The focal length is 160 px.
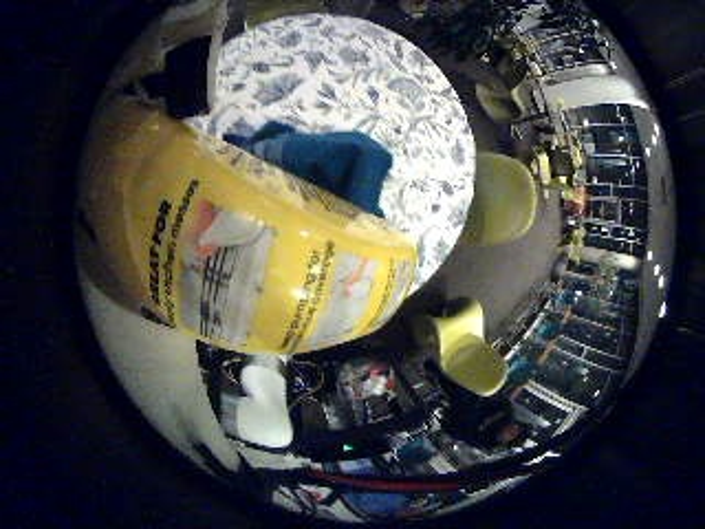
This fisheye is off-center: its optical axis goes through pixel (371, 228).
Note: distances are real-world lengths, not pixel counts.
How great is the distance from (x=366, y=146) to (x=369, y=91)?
23.9 cm

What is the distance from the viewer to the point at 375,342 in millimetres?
1373

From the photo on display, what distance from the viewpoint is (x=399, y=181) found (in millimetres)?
405

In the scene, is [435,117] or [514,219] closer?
[435,117]

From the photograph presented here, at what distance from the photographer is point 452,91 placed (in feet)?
1.464

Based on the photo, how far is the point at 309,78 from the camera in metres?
0.303

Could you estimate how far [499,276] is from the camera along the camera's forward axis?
1991 millimetres

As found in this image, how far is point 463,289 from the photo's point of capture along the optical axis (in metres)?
1.730

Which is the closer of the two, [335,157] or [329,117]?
[335,157]

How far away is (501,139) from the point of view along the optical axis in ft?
5.981

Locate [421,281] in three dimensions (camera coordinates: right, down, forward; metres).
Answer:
(0.136, 0.173, 0.452)

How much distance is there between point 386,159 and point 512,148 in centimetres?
283.4

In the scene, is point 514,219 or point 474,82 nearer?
point 514,219

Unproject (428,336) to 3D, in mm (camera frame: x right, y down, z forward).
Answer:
(464, 994, 1210)

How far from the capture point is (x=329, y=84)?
323 millimetres

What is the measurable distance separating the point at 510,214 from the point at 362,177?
0.760m

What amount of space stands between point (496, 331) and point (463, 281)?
76.29 inches

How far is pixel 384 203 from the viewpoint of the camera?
0.395 metres

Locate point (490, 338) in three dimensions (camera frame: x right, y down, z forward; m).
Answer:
(2.137, 2.174, 2.237)

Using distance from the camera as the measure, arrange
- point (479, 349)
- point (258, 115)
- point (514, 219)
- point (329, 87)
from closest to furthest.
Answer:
1. point (258, 115)
2. point (329, 87)
3. point (514, 219)
4. point (479, 349)

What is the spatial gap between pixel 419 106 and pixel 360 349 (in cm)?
181.3

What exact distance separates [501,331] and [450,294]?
214.6cm

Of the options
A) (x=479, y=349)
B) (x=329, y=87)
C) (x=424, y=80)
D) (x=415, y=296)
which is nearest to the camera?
(x=329, y=87)
